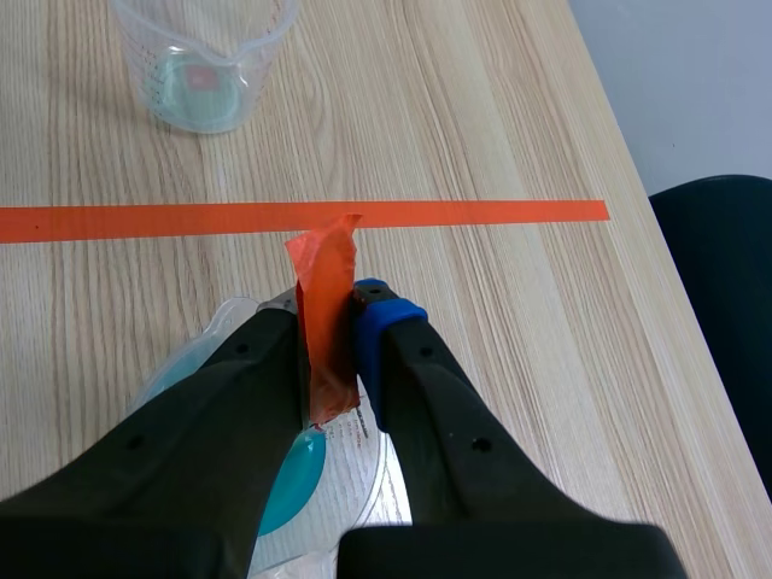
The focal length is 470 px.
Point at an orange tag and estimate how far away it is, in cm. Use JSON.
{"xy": [322, 253], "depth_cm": 11.1}
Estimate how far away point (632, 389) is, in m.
0.369
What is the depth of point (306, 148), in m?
0.323
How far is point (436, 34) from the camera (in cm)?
41.4
